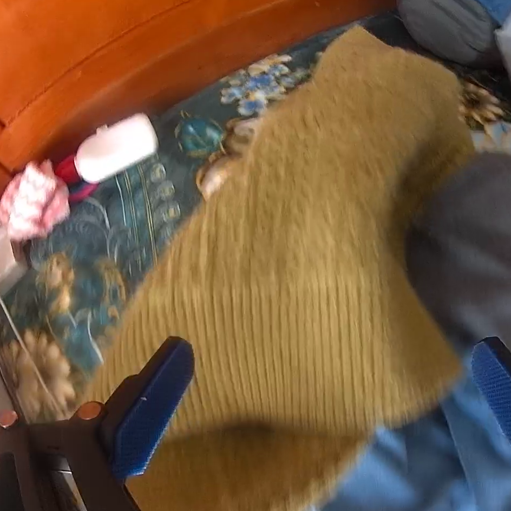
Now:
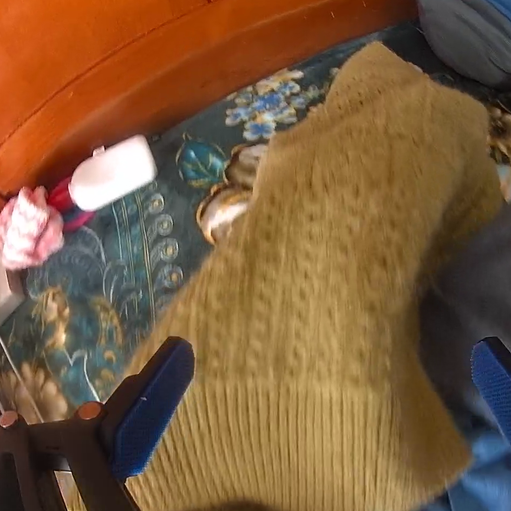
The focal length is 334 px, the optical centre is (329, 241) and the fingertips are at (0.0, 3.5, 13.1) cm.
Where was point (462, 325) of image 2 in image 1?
[442, 248]
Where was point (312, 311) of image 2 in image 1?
[308, 218]
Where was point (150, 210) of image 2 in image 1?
[152, 179]
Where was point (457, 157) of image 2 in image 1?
[427, 106]
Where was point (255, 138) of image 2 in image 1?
[249, 113]
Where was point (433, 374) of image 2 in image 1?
[419, 291]
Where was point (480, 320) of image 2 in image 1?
[458, 240]
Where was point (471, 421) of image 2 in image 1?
[460, 337]
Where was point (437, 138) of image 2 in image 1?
[408, 89]
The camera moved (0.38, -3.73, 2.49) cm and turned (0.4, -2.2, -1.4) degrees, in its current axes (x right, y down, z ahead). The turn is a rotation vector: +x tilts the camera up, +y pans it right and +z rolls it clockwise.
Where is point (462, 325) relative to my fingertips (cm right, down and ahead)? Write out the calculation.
In image 1: (442, 248)
Lens distortion: too large to triangulate
Estimated depth ≈ 16.4 cm
Right of the camera ≈ 7.1 cm
Down from the camera ≈ 4.5 cm
Offset = (right, down, depth) - fingertips = (7.1, 4.5, 16.4) - (0.0, 3.5, 13.1) = (7.1, 1.0, 3.3) cm
Between the fingers? no
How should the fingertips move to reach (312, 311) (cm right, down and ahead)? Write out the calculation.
In image 1: (308, 218)
Lens distortion: small
Without the rotation = (308, 218) rotated by (-0.4, 2.2, 1.4) degrees = (321, 220)
Parallax in y = 220 - 311 = -91 px
Pixels from centre = 220 - 241 = -21 px
Depth = (focal length × move down - pixels from centre × move ahead) / parallax = (334 × (-3.73) - (-21) × 2.49) / (-91) = (-1245.82 - (-52.29)) / (-91) = -1193.53 / (-91) = 13.1 cm
Right of the camera = (x - centre x) × depth / focal length = (312 - 329) × 13.1 / 334 = -0.7 cm
Down from the camera = (y - centre y) × depth / focal length = (311 - 241) × 13.1 / 334 = 2.7 cm
Offset = (right, down, depth) - fingertips = (-0.7, 2.7, 13.1) - (0.0, 3.5, 13.1) = (-0.7, -0.8, 0.0) cm
Between the fingers? yes
